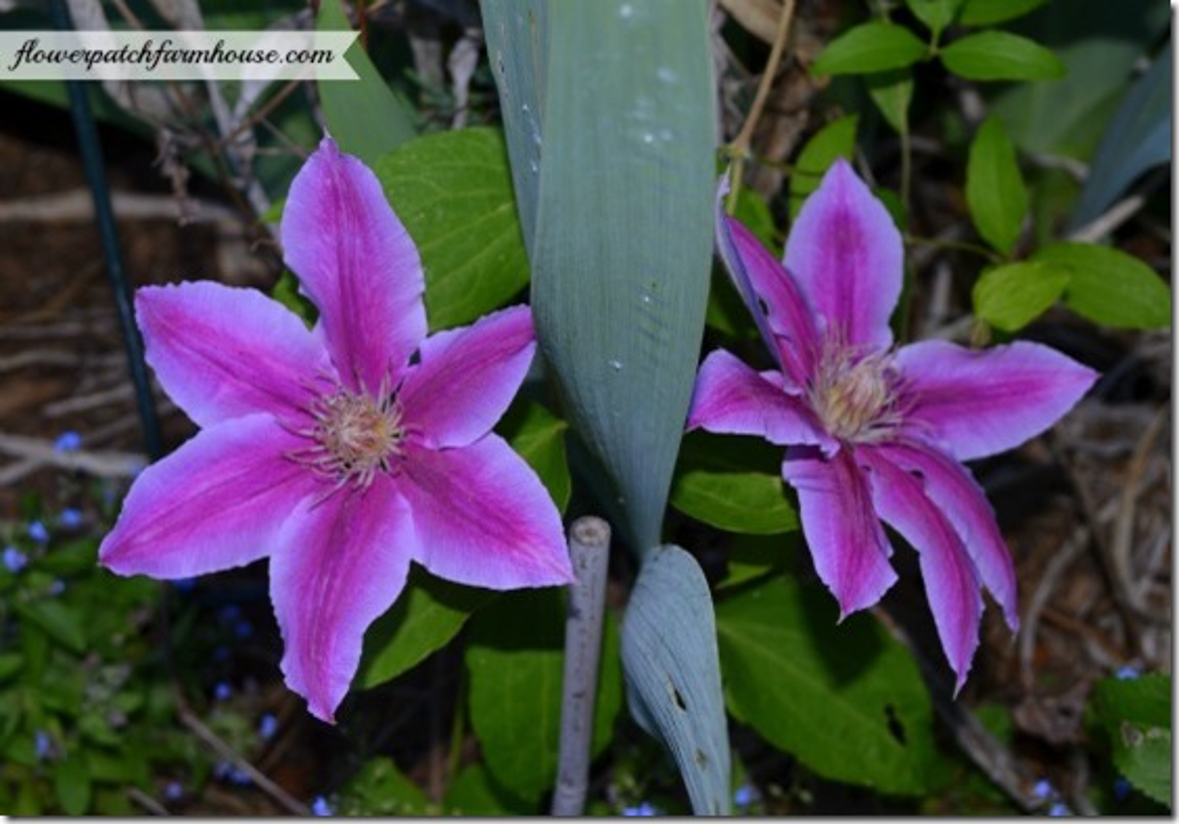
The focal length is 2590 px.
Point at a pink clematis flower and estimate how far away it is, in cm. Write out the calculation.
Pixel: (337, 436)
Edges: (325, 139), (329, 720)
Size in pixels = √((329 - 325)² + (720 - 139)²) = 581 px
Physical size ≈ 13.8 cm
Distance from the camera = focal length × physical size / size in pixels = 2590 × 13.8 / 581 = 61.5 cm
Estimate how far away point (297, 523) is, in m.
0.616
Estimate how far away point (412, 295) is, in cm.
61.9
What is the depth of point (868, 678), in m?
0.724
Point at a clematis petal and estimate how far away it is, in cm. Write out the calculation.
Pixel: (354, 266)
Edges: (320, 143), (387, 377)
Size in pixels = √((387 - 320)² + (377 - 143)²) = 243 px
Physical size ≈ 5.8 cm
Distance from the camera = focal length × physical size / size in pixels = 2590 × 5.8 / 243 = 61.8 cm
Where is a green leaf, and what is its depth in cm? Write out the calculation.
Pixel: (678, 674)
Edges: (655, 551), (705, 814)
Size in pixels = √((705 - 655)² + (814 - 551)²) = 268 px
Physical size ≈ 6.1 cm
Distance from the camera = focal length × physical size / size in pixels = 2590 × 6.1 / 268 = 59.0 cm
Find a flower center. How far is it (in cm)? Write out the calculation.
Pixel: (354, 436)
Edges: (299, 461), (400, 415)
Size in pixels = √((400 - 299)² + (461 - 415)²) = 111 px
Physical size ≈ 2.7 cm
Distance from the camera = focal length × physical size / size in pixels = 2590 × 2.7 / 111 = 63.0 cm
